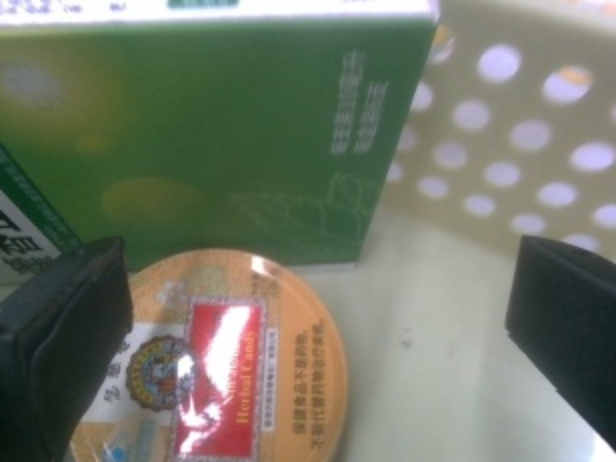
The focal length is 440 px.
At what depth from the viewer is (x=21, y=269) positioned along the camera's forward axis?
127mm

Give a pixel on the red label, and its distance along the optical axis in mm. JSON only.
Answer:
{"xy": [215, 363], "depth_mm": 108}

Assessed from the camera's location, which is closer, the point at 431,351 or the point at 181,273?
the point at 181,273

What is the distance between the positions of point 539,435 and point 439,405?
0.029 metres

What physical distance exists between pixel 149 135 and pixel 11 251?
6.7 centimetres

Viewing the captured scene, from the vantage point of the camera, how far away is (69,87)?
0.237ft

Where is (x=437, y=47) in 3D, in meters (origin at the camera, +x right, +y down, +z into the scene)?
(0.030, -0.044, 0.105)

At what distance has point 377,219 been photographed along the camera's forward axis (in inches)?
6.23

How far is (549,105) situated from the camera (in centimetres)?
10.5

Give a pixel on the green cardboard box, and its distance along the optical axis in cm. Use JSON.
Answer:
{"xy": [171, 129], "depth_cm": 8.3}

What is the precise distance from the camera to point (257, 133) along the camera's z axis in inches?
3.42

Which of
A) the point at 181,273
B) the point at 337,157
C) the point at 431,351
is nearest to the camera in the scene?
the point at 337,157

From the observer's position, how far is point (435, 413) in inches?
5.12

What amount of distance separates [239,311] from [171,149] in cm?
4.8

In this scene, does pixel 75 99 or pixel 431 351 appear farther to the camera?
pixel 431 351

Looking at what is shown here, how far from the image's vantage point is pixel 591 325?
0.078 m

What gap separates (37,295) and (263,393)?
0.060 m

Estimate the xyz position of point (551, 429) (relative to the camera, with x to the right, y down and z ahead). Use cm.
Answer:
(7.0, 5.7, 13.0)

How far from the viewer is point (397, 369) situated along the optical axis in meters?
0.135
